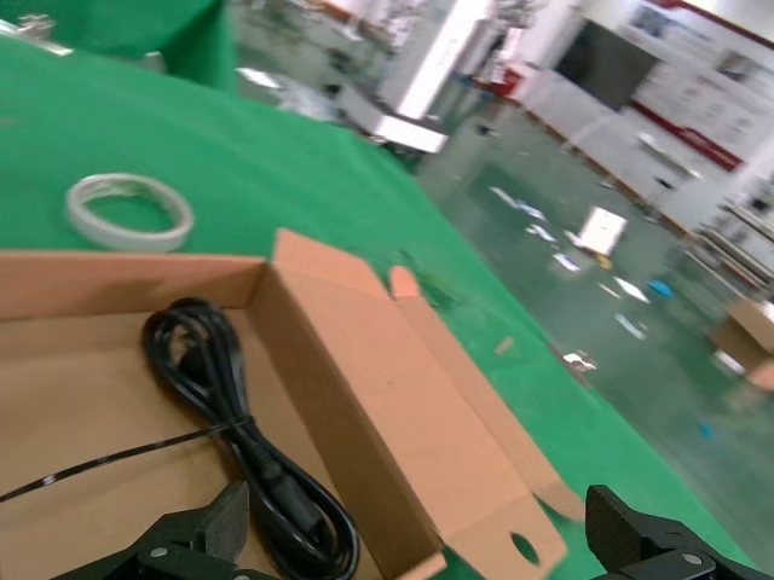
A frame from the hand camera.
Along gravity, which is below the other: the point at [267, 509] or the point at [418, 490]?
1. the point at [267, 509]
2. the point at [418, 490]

1

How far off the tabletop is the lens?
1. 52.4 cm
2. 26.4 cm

2

